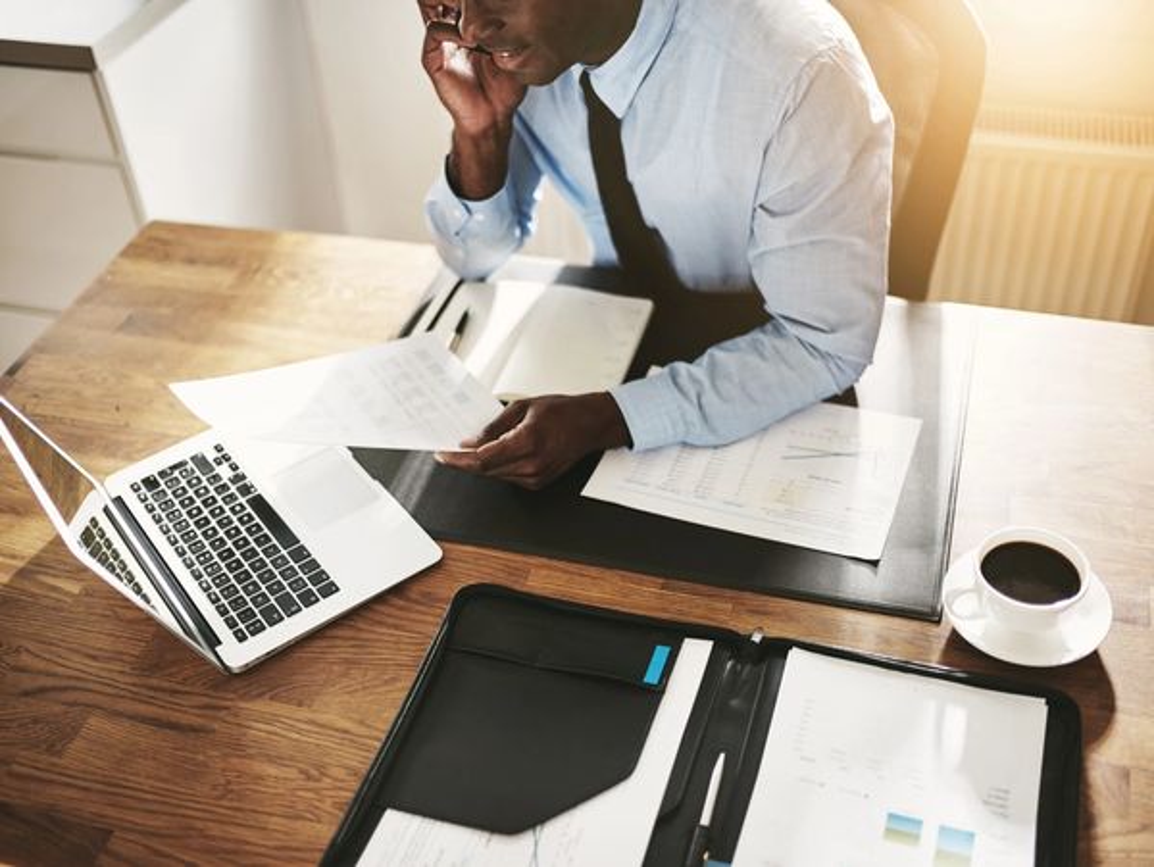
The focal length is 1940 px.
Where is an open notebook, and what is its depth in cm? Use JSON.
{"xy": [539, 335], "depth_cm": 186.1}
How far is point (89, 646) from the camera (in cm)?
160.8
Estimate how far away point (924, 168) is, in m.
1.900
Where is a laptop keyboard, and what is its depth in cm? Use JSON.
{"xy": [233, 543], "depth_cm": 166.2}
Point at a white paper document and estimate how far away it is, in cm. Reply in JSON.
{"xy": [779, 481], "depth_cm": 168.1}
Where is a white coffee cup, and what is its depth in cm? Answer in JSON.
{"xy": [1024, 579], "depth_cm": 152.2}
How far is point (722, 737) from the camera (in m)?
1.484
